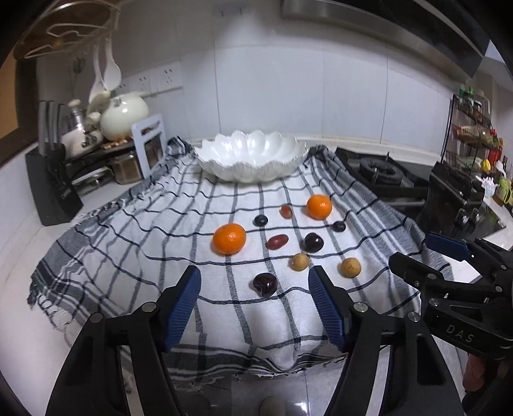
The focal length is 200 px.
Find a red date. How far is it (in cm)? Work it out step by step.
Pixel: (276, 242)
Endpoints: (266, 247), (288, 236)
Size in pixels = √((288 - 266)² + (247 - 236)²) = 25 px
Real size ≈ 3.4 cm
Depth = focal length × real size / size in pixels = 200 × 3.4 / 25 = 27.2 cm
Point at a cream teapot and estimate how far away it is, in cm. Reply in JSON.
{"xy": [125, 117], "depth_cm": 39.4}
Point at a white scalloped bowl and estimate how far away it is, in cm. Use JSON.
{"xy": [253, 157], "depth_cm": 55.1}
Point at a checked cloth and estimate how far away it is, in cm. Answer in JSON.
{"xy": [154, 243], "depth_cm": 29.0}
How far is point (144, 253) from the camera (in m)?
0.271
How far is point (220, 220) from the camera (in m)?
0.334
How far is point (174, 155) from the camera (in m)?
0.545
